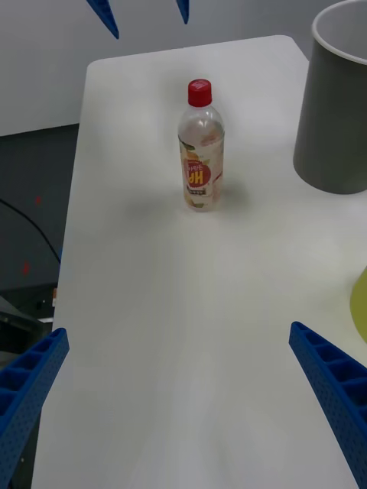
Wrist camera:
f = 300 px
width of the bottle?
a) 3.6in
b) 2.4in
Answer: b)
How far from the camera would you say the gray bin is?
a) 16.3in
b) 11.6in
Answer: a)
How far is the bottle from where the picture was taken?
a) 8.7in
b) 16.2in
c) 4.7in
d) 30.3in
Answer: b)
How far do you reckon the bottle at column 200, row 157 is from the gray bin at column 336, row 100?
a) 8.2in
b) 14.3in
c) 24.9in
d) 4.7in
Answer: a)
